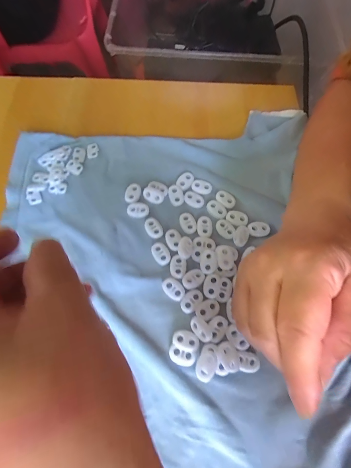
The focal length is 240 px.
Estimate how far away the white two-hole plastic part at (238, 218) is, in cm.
24.0
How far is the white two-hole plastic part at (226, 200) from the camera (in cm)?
24.8
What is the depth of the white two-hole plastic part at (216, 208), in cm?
24.3
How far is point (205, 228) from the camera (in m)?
0.234
